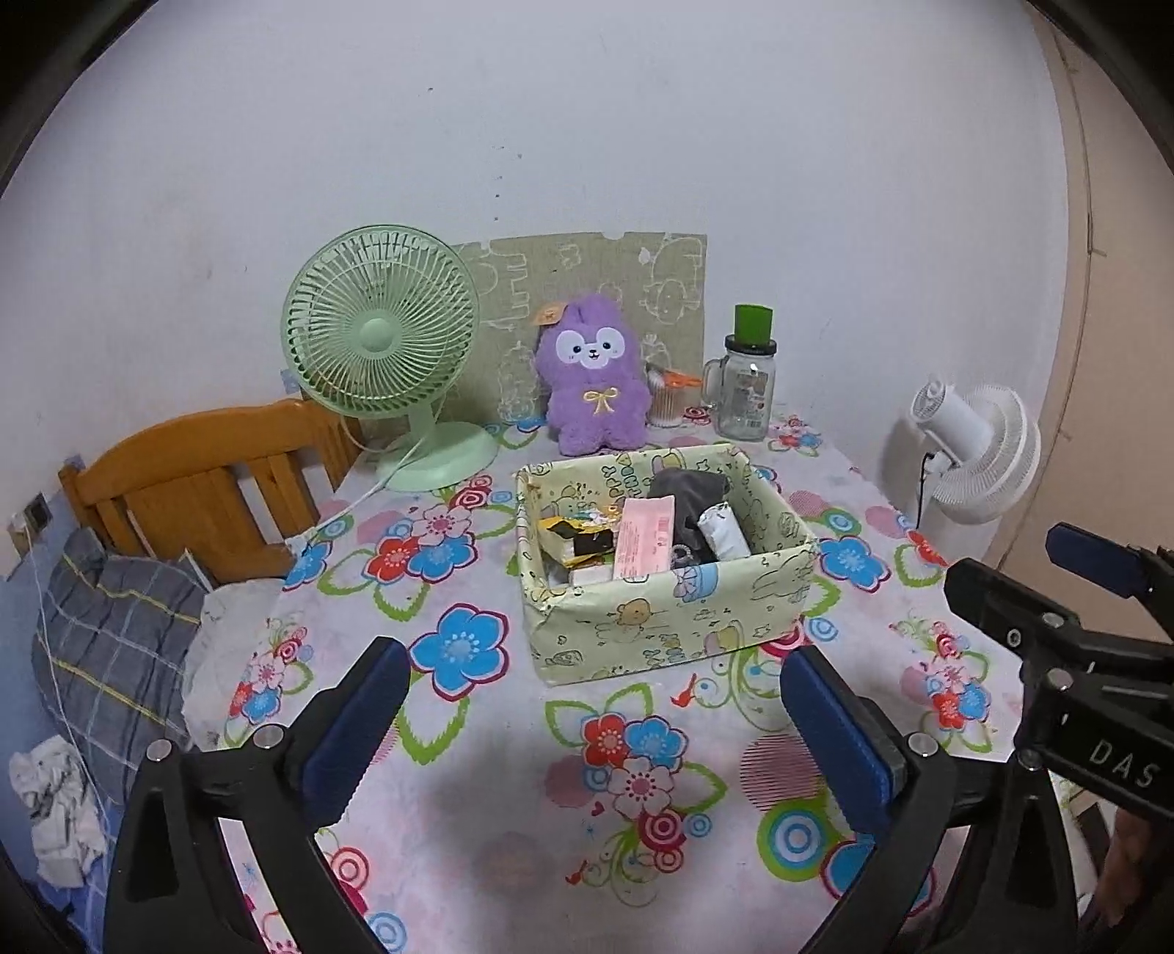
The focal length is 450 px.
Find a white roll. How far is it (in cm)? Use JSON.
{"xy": [723, 533], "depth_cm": 30.8}
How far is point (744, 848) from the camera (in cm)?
20.1
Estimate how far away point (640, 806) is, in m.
0.233
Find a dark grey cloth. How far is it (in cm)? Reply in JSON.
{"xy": [687, 491], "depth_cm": 34.4}
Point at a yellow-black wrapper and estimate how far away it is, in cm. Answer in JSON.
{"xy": [575, 539], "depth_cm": 33.3}
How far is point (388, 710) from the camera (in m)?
0.094
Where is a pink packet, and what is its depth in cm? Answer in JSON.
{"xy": [646, 539], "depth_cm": 32.5}
